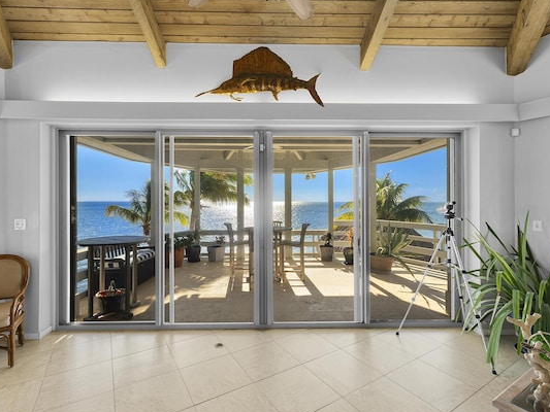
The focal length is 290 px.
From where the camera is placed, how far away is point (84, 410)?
6.18 ft

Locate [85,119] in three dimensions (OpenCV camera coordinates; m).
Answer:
(-1.87, -0.85, 2.83)

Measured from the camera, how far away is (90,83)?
9.79 ft

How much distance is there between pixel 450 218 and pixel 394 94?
4.64 feet

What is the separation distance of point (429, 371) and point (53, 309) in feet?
12.1

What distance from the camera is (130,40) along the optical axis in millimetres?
3022

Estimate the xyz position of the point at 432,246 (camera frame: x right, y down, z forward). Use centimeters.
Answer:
(174, 45, 328)

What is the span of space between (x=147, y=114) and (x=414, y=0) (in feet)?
9.14

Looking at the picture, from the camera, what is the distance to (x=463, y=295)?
322cm

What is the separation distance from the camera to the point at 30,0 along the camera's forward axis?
105 inches

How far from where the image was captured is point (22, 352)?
2581 mm

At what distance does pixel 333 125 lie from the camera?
3.08m

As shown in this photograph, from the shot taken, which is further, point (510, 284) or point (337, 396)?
point (510, 284)

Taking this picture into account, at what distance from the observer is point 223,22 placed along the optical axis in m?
2.90

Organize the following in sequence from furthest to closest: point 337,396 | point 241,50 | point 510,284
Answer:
point 241,50, point 510,284, point 337,396

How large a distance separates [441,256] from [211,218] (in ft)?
8.43

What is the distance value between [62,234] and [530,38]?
16.8ft

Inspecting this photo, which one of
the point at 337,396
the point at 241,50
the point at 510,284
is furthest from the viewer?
the point at 241,50

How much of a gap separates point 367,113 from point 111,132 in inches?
106

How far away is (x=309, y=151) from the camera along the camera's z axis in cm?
326

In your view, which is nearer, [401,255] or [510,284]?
[510,284]

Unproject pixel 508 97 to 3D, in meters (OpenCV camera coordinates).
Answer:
(2.47, -1.16, 3.20)

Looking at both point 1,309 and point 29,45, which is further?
point 29,45
